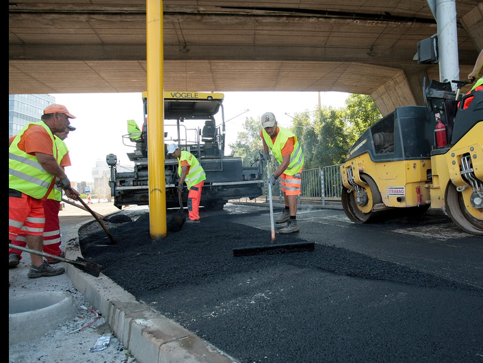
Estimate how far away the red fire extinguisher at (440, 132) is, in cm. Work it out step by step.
Edges: (439, 120), (442, 147)
Real size: about 33.1 cm
Apparent size = sqrt((442 - 439)^2 + (147 - 120)^2) = 27 px
Focal length: about 340 px
Depth = focal length * real size / apparent size = 340 * 33.1 / 27 = 416.8 cm
